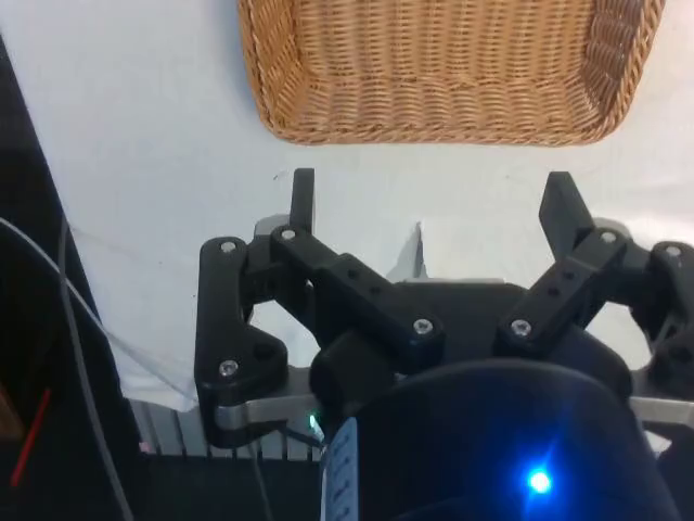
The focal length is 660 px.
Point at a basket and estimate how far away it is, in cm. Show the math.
Location: (445, 71)
Edge pixels: (247, 73), (641, 73)
Size in pixels = 641 - 247 = 394 px
True size ≈ 30.1 cm
Distance = focal length * true size / size in pixels = 660 * 30.1 / 394 = 50.4 cm
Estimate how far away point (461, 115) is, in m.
0.556
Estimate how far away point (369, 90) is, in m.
0.564
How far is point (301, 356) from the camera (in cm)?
84.9
